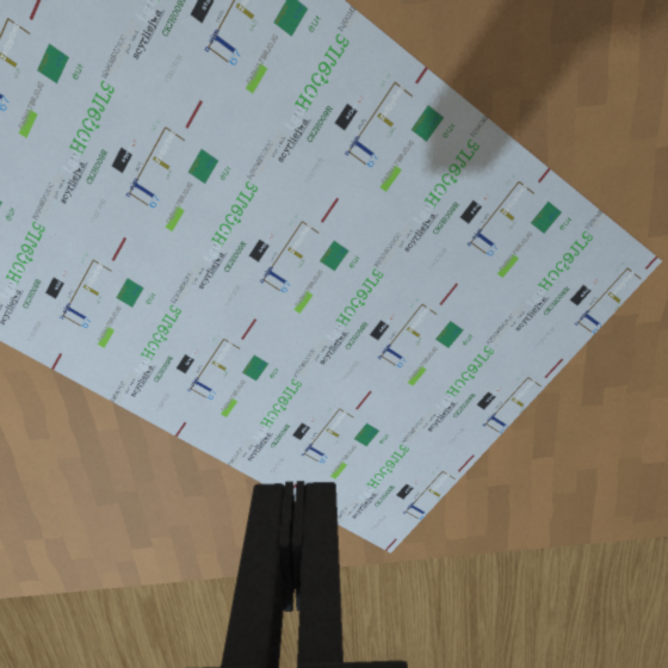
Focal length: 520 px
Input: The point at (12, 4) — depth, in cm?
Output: 20.0
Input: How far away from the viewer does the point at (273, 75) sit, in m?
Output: 0.211
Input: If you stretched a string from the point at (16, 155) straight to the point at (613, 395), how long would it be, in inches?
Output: 11.9
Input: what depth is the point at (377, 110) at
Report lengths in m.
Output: 0.216
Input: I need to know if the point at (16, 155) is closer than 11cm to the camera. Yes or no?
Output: No
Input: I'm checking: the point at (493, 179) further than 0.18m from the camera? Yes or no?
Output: Yes
